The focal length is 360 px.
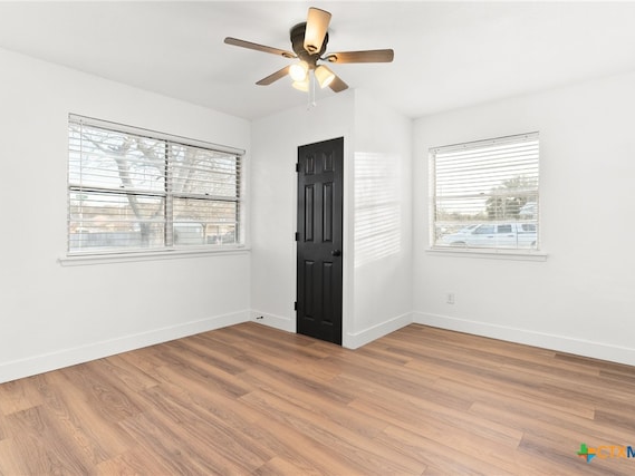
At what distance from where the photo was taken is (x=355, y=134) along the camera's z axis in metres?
3.66

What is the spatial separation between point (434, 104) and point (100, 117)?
11.3 ft

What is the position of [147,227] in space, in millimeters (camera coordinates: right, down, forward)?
(-1810, -109, 3808)

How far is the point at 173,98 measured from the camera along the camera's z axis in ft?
12.8

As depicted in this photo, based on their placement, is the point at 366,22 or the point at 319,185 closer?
the point at 366,22

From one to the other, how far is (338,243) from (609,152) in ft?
8.69

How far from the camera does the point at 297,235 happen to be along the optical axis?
13.9 ft

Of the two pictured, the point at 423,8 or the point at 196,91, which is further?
the point at 196,91

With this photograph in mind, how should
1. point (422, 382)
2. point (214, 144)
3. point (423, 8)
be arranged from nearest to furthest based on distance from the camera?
point (423, 8)
point (422, 382)
point (214, 144)

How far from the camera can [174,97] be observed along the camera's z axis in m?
3.89

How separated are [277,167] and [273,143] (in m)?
0.32

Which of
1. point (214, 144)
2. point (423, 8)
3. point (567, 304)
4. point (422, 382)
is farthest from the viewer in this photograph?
point (214, 144)

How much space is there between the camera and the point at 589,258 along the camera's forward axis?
11.3 feet

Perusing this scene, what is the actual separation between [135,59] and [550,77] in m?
3.71

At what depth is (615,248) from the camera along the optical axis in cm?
330

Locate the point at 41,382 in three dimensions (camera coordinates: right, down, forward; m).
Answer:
(-2.18, 1.14, 2.81)

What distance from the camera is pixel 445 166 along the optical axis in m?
4.44

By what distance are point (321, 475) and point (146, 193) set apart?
10.3ft

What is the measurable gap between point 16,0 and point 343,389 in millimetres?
3415

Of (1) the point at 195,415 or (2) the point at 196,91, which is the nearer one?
(1) the point at 195,415

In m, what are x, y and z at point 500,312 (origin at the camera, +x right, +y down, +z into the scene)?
(2.02, 0.82, 3.97)

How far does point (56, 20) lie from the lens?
2.46 metres

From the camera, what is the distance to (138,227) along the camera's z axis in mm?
3739
